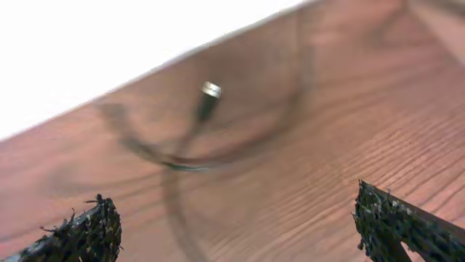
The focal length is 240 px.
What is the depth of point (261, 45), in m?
0.253
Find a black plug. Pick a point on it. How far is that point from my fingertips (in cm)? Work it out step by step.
Where the fingertips would meet: pixel (229, 216), depth ≈ 9.5 cm
Black plug: pixel (211, 89), depth ≈ 23.8 cm
Forward = object depth - fingertip depth = 23.8 - 9.5 = 14.3 cm
Right of the fingertips ≈ -1.9 cm
Down from the fingertips ≈ -7.5 cm
Total distance = sqrt(forward^2 + right^2 + down^2) = sqrt(14.3^2 + (-1.9)^2 + (-7.5)^2) = 16.3 cm
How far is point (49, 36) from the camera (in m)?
0.192
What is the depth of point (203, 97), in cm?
23.5
